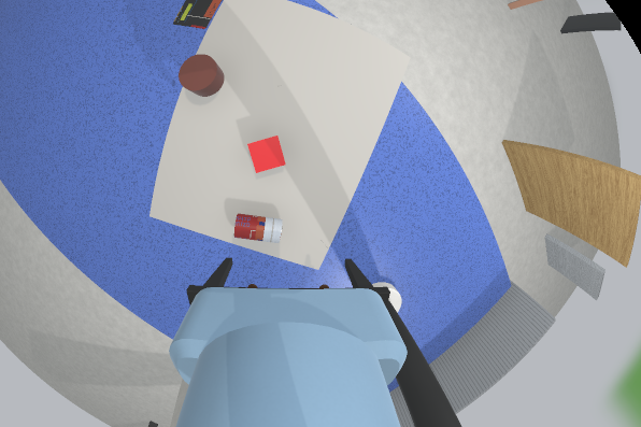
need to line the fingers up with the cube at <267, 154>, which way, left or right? left
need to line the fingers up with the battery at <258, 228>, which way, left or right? left
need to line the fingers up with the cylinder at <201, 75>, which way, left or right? left
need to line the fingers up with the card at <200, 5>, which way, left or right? left
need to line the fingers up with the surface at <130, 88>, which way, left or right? left
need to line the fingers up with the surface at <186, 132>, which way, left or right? left
